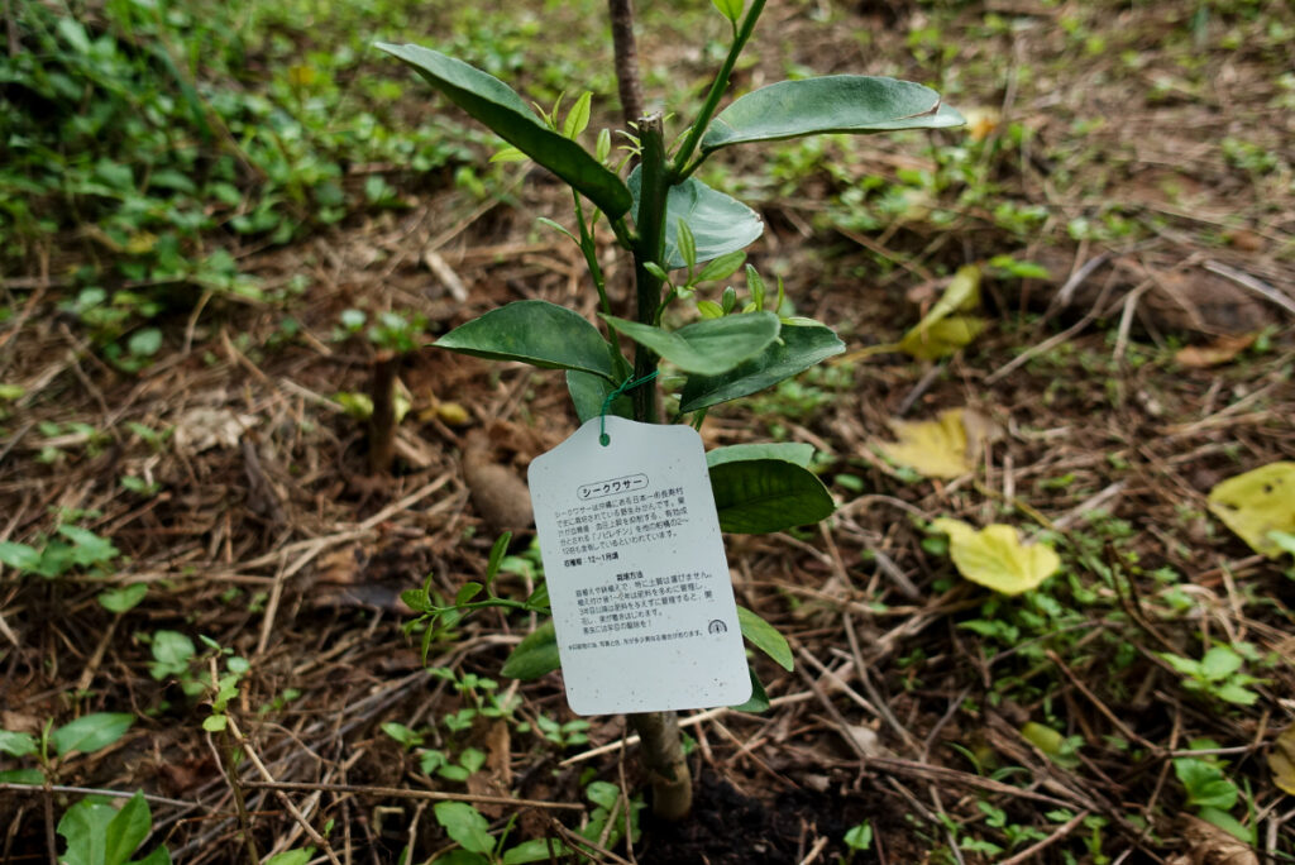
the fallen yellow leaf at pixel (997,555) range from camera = 52 centimeters
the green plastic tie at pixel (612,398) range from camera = 33 centimeters
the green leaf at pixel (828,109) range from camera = 30 centimeters
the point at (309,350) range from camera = 71 centimeters
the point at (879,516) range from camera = 60 centimeters
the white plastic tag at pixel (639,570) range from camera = 33 centimeters
